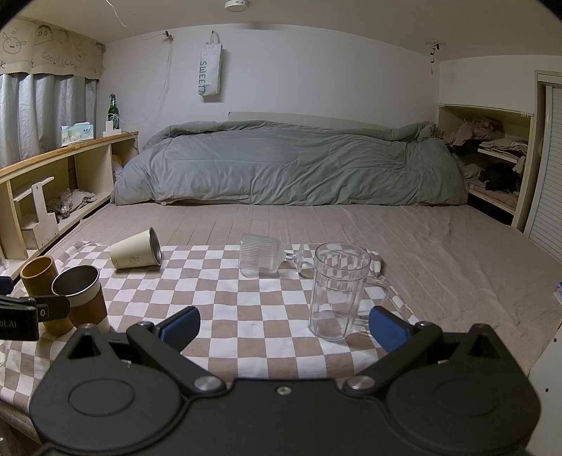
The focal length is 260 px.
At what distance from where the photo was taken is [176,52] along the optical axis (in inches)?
43.36

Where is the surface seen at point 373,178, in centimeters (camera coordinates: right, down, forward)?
(42.7, -33.1, 121.5)

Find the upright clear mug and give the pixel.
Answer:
(337, 291)

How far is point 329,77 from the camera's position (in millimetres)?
1299

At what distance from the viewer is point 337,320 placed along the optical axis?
1.162 ft

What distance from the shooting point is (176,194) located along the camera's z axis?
3.453 feet

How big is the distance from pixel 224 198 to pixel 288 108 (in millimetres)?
693

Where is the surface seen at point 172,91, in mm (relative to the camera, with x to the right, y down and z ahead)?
(-664, -890, 1211)

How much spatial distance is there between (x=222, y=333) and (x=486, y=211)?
1.530 meters

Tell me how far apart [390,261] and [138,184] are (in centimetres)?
106.2

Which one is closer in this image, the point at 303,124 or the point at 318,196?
the point at 318,196

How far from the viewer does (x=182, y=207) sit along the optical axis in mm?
1082

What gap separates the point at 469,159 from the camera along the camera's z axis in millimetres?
1338

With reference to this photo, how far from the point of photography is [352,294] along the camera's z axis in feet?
1.102

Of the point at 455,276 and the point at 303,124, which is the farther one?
the point at 303,124

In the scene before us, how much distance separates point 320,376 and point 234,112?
1.426m

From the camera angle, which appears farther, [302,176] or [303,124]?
[303,124]

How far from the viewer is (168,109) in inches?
49.56
